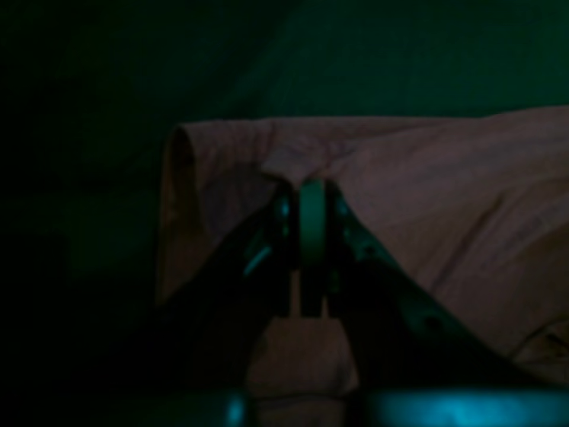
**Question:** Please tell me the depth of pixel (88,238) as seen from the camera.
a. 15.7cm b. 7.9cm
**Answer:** a

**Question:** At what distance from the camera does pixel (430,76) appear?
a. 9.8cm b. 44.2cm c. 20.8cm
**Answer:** c

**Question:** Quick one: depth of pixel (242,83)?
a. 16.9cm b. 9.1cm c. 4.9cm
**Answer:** a

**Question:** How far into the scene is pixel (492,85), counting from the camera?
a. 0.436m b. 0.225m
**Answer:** b

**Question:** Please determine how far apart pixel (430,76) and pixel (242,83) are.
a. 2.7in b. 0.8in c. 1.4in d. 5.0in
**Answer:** d

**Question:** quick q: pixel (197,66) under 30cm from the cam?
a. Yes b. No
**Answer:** a

